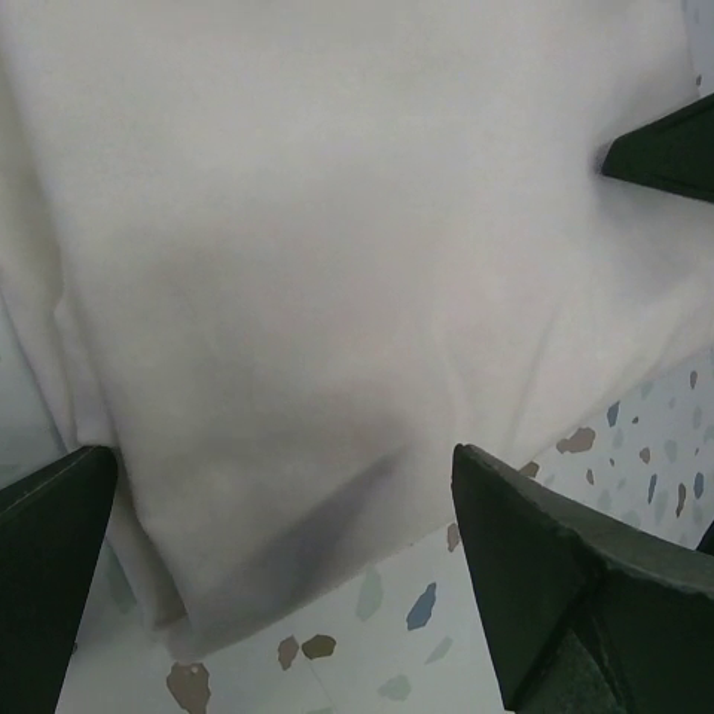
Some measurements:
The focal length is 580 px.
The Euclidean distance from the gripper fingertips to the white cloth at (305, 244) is 6 cm.
